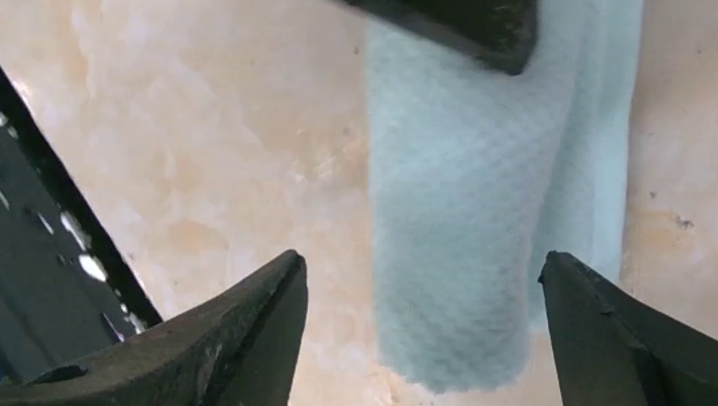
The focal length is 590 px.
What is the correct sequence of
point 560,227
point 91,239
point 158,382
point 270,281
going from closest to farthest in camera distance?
point 158,382
point 270,281
point 560,227
point 91,239

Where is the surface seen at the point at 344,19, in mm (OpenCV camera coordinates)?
(-4, -63, 200)

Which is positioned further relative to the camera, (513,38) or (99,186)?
(99,186)

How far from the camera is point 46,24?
0.739 feet

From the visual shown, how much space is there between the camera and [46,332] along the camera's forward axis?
24.8 centimetres

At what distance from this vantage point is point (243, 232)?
223mm

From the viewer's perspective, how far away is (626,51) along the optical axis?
179 mm

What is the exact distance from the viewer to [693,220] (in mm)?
185

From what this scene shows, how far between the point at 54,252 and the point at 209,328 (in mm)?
170

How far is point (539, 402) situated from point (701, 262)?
0.077 metres

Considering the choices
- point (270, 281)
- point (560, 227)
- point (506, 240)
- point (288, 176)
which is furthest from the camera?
point (288, 176)

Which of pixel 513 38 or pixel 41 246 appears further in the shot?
pixel 41 246

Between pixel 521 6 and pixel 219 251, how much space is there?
144 millimetres

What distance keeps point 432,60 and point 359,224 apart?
71 mm

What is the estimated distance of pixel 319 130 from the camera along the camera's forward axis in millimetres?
209

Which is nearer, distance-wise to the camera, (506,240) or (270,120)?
(506,240)

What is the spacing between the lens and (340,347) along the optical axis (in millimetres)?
223

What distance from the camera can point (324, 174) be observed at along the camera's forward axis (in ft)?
0.695

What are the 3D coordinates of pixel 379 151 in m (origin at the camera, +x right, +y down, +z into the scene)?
(0.007, -0.016, 0.180)

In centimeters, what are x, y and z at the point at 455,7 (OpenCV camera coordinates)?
(2.0, -4.1, 12.0)

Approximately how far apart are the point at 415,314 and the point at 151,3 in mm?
142

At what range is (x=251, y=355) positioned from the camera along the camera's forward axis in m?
0.107

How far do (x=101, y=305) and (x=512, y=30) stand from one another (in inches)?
7.38
